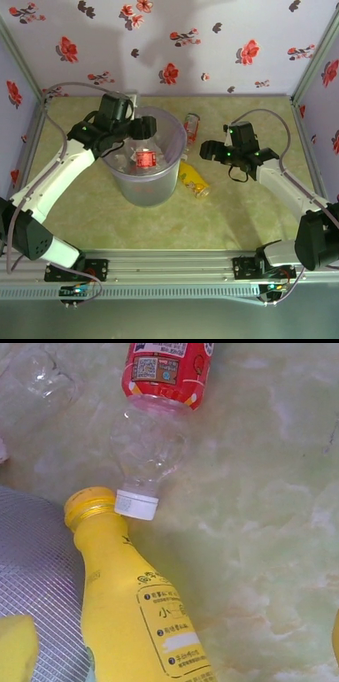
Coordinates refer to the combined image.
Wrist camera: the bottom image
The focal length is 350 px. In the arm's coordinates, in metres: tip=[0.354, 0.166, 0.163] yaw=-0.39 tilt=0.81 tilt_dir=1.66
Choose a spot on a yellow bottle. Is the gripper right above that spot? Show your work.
Yellow bottle: pixel (141, 626)
Spot straight below the gripper: (282, 601)
Gap right in the picture ≈ -0.067 m
Gap up in the picture ≈ -0.010 m
Picture right, in the arm's axes = (cos(yaw), sin(yaw)) = (cos(-0.39), sin(-0.39)) = (0.925, -0.380)
Picture up, in the arm's axes = (-sin(yaw), cos(yaw)) = (0.380, 0.925)
Move = gap right · picture right + gap up · picture up = -0.067 · (0.925, -0.380) + (-0.010) · (0.380, 0.925) = (-0.066, 0.016) m
New position = tip + move = (0.354, 0.166) + (-0.066, 0.016) = (0.288, 0.182) m
Distance to move = √((-0.066)² + 0.016²) = 0.068 m
Lined up (within 0.02 m)? 0.068 ≥ 0.02, so no
